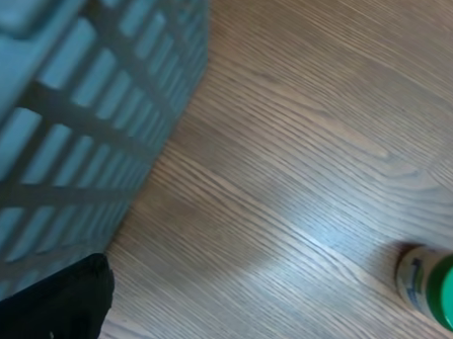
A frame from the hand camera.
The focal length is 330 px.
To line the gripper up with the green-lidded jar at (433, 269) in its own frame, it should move 5.3in right and 5.3in down.
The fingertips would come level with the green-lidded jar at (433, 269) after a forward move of 5.4in.
